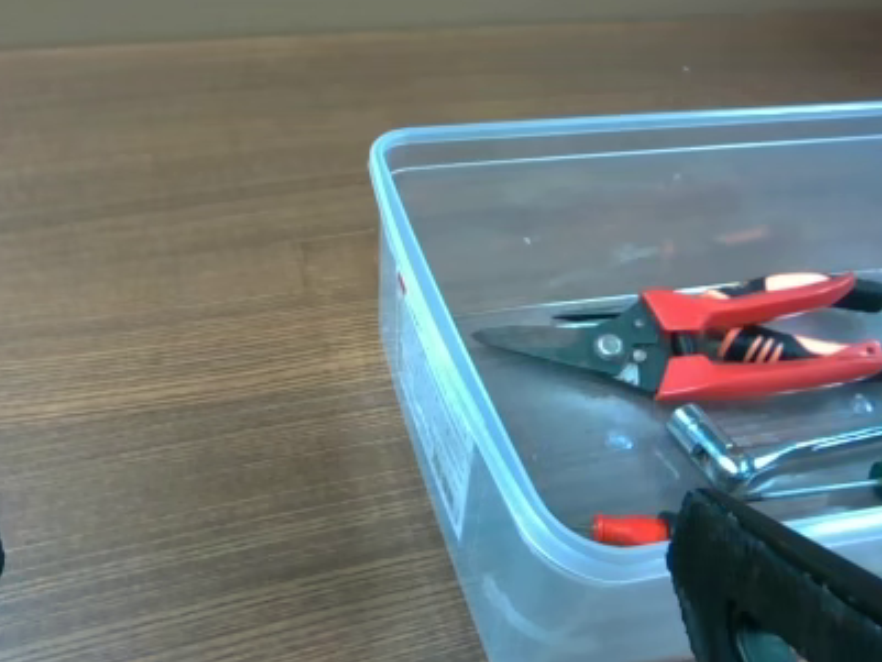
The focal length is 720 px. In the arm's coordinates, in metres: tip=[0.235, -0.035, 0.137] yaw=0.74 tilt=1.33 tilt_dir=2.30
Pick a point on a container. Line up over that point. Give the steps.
Container: at (550, 214)
Where the gripper would land: below the picture
Error right in the picture ≈ 0.100 m
Error up in the picture ≈ 0.213 m
Picture right, in the arm's axes = (cos(yaw), sin(yaw)) = (cos(0.74), sin(0.74)) = (0.738, 0.674)
Picture up, in the arm's axes = (-sin(yaw), cos(yaw)) = (-0.674, 0.738)
Move = error right × picture right + error up × picture up = 0.100 × (0.738, 0.674) + 0.213 × (-0.674, 0.738) = (-0.070, 0.225) m
New position = tip + move = (0.235, -0.035) + (-0.070, 0.225) = (0.165, 0.190) m
Distance to move = √((-0.070)² + 0.225²) = 0.236 m
Lined up to begin with (within 0.02 m)? 0.236 ≥ 0.02, so no
